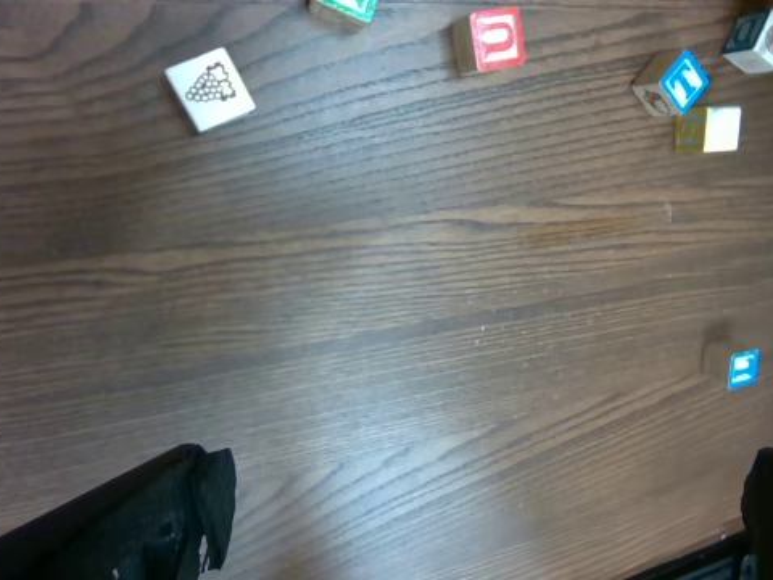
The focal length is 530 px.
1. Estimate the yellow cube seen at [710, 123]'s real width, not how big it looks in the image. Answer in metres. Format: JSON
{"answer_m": 0.030}
